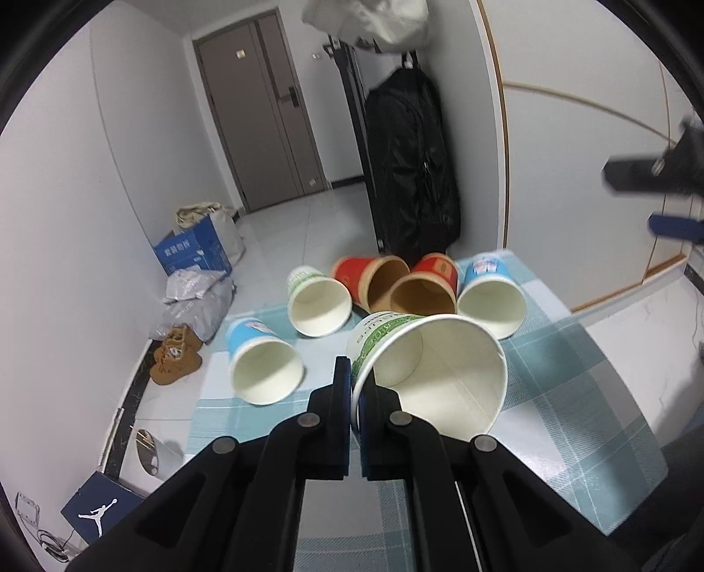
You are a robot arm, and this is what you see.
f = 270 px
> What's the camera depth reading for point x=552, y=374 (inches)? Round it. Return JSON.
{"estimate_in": 8}
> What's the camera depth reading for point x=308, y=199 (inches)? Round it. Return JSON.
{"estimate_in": 91}
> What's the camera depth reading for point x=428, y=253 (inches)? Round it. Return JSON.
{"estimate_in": 23}
